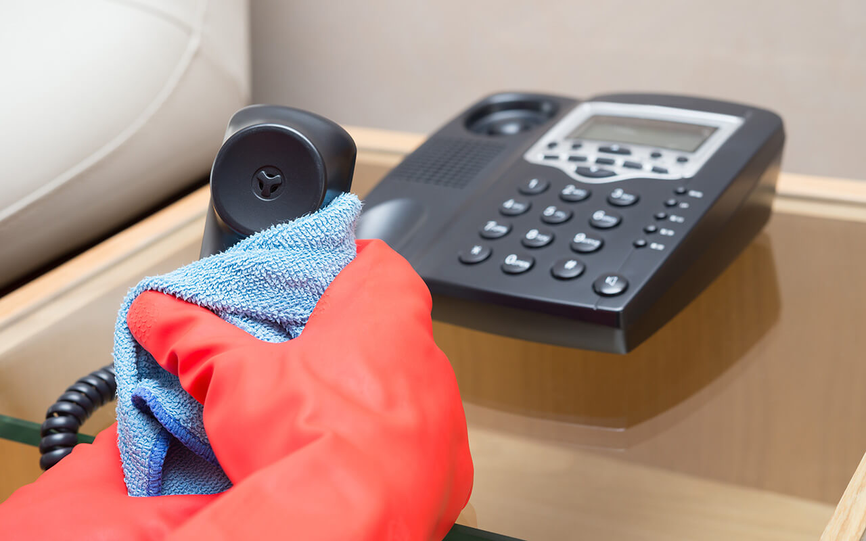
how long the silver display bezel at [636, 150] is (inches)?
4.1
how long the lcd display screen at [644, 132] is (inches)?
2.5
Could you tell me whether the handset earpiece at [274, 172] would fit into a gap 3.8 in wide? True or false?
True
